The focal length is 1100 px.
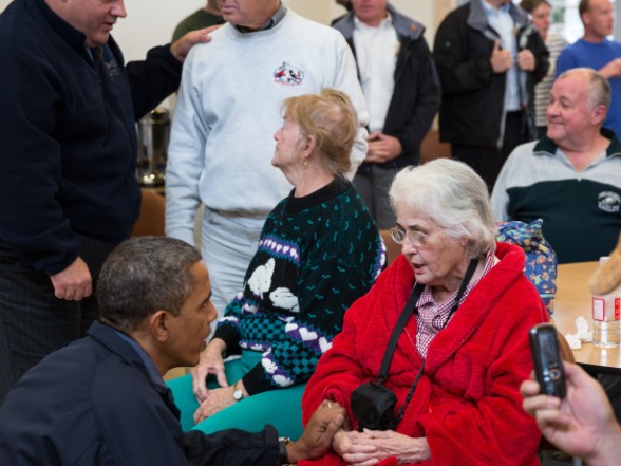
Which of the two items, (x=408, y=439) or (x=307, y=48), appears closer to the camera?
(x=408, y=439)

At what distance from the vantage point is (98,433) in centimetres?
190

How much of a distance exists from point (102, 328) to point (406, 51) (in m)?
3.72

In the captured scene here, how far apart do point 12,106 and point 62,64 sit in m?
0.21

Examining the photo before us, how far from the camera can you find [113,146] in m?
2.97

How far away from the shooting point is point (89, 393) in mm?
1934

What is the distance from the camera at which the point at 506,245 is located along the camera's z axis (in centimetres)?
252

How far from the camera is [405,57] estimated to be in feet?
18.1

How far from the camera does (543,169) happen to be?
3.99 m

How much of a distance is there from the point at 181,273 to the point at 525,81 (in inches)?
175

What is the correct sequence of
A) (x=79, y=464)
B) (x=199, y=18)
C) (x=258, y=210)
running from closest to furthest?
(x=79, y=464) → (x=258, y=210) → (x=199, y=18)

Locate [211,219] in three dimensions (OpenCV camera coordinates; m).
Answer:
(-0.31, -0.04, 3.49)

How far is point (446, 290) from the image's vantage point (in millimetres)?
2490

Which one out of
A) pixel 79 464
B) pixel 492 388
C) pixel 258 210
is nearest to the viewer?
pixel 79 464

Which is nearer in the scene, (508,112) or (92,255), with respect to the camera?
(92,255)

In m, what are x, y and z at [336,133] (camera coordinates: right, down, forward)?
(0.07, -0.26, 2.91)

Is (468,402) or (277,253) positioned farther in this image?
(277,253)

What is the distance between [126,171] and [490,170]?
3.49 meters

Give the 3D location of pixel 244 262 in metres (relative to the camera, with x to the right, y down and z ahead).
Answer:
(-0.21, 0.09, 3.42)

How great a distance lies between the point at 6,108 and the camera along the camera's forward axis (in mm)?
2681

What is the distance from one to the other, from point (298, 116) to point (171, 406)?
1029 millimetres

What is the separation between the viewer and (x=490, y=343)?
2.28m

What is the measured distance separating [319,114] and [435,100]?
2736 mm
